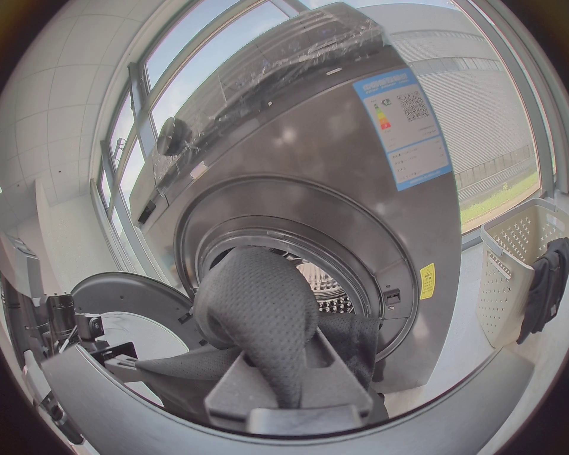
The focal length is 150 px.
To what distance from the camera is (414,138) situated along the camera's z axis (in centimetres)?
10.4

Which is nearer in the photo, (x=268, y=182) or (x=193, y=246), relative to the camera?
(x=268, y=182)

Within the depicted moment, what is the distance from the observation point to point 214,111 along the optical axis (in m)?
0.146

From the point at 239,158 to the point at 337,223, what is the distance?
0.434ft

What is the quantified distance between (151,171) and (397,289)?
17.35 inches

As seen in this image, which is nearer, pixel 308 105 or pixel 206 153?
pixel 308 105

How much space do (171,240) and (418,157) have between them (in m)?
0.400

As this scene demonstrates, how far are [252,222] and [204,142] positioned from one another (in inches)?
4.76

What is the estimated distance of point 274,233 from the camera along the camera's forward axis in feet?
0.623

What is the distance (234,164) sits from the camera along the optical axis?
0.169 meters

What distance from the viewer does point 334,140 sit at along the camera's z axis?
129 millimetres

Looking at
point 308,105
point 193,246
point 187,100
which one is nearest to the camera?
point 308,105

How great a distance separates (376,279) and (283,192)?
157 millimetres

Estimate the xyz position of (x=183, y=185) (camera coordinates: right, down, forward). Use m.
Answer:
(-0.154, -0.063, 0.204)

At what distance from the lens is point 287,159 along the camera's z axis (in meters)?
0.149

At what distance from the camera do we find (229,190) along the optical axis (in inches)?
7.36

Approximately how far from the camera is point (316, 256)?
0.600 ft

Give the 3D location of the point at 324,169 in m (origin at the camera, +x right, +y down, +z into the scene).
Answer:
(0.038, -0.056, 0.142)

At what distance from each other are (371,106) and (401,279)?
19.3 cm

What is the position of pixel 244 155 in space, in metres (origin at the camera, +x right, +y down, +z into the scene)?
(-0.047, -0.081, 0.161)

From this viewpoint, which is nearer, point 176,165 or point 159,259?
point 176,165

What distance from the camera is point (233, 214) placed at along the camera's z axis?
20.2 cm

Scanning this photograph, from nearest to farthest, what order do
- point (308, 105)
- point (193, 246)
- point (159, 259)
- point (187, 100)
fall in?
point (308, 105) → point (187, 100) → point (193, 246) → point (159, 259)
